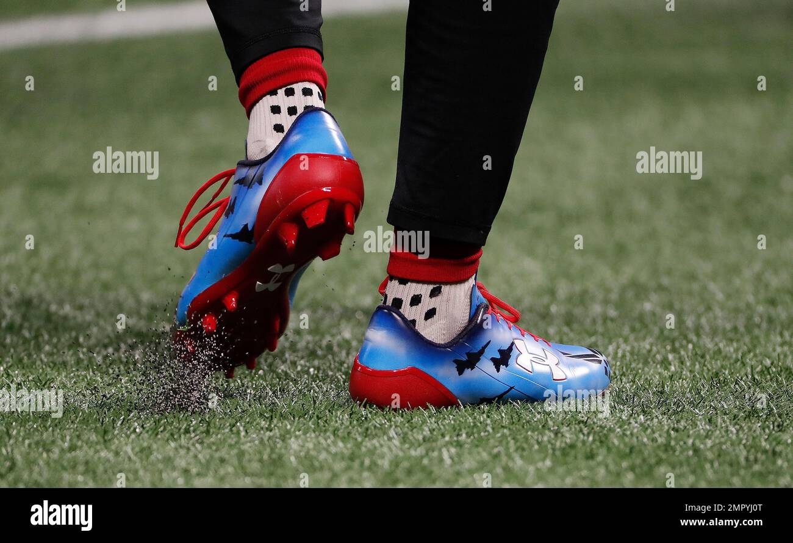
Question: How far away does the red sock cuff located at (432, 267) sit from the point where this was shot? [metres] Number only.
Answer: 1.49

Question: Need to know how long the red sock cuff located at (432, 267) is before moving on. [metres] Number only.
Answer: 0.10

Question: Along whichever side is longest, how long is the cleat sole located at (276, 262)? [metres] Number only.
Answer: 0.28

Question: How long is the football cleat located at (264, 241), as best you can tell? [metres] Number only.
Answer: 0.31

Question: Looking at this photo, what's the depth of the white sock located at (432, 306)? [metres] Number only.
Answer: 1.51

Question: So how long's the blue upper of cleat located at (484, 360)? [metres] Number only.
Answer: 0.28

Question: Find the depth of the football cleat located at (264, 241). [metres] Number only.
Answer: 1.47

